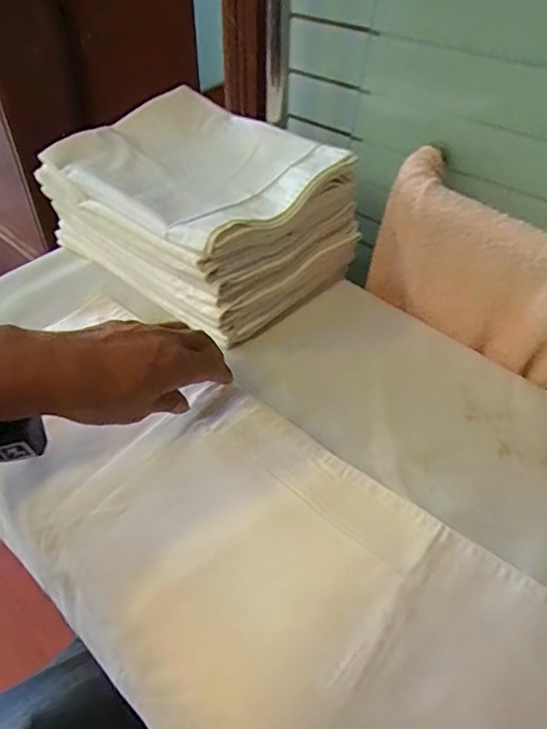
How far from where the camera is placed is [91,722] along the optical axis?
1.658 feet

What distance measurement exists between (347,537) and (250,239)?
0.263 m

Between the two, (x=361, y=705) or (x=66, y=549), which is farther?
(x=66, y=549)

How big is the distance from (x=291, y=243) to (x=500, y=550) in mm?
324

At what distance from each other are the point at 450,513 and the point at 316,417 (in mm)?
136

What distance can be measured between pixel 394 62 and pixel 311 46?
0.105 m

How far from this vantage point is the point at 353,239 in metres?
0.608

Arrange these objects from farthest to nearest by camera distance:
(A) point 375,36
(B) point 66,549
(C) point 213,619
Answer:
(A) point 375,36 > (B) point 66,549 > (C) point 213,619

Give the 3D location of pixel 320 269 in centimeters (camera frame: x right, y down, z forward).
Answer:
(5.0, -10.0, 58.5)

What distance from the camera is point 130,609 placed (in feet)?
1.233

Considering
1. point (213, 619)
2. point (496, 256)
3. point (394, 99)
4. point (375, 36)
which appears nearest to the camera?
point (213, 619)

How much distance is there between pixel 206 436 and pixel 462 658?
0.243 m

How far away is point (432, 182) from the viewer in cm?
50.6

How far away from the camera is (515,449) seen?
473mm

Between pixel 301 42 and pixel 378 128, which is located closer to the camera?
pixel 301 42

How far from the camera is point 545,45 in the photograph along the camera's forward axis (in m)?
0.765

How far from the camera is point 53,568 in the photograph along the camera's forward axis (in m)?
0.405

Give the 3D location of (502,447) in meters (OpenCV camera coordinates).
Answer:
(0.197, 0.071, 0.473)

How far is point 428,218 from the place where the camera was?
1.677 ft

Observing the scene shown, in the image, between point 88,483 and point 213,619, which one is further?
point 88,483

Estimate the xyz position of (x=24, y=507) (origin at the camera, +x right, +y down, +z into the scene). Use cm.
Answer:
(-19.1, 11.0, 42.4)

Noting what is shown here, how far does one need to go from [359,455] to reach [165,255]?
24.8cm

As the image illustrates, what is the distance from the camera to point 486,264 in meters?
0.495
